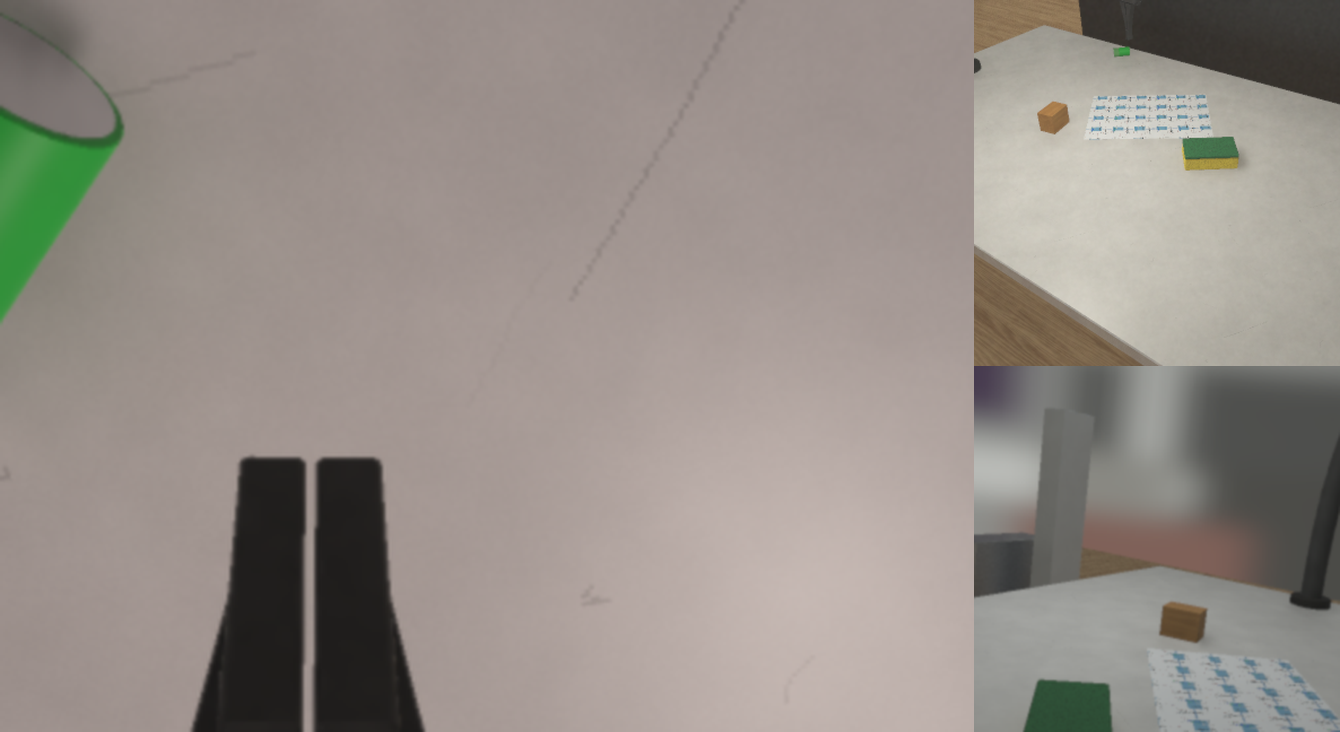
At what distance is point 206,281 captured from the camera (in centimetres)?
18.4

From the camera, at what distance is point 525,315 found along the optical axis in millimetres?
191

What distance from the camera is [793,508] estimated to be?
0.209m

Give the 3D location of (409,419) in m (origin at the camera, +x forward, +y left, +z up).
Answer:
(0.196, 0.010, -0.007)

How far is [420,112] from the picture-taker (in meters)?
0.177

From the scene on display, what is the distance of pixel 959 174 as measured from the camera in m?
0.189

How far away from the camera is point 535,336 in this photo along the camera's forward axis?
19.3cm

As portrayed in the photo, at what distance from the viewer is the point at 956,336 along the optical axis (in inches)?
7.86

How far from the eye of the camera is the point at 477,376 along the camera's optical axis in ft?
0.638

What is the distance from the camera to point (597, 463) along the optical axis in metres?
0.203
